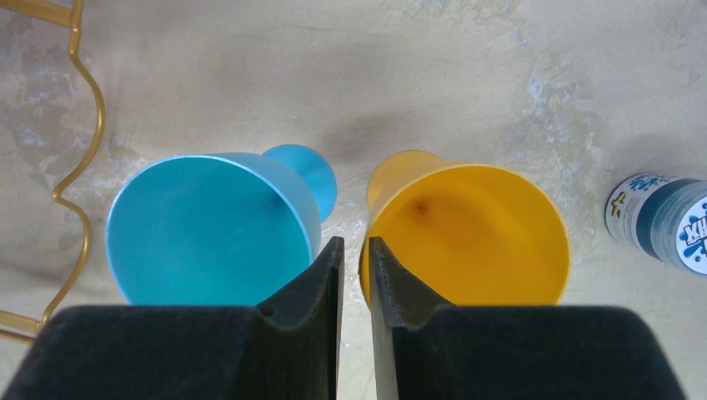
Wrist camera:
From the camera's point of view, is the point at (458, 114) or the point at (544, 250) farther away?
The point at (458, 114)

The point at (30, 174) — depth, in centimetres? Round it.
Approximately 30 centimetres

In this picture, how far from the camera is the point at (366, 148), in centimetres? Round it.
Approximately 30 centimetres

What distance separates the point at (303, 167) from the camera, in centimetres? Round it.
Approximately 30 centimetres

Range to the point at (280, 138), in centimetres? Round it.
Approximately 30 centimetres

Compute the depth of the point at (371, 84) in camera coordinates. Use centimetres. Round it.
Approximately 29 centimetres

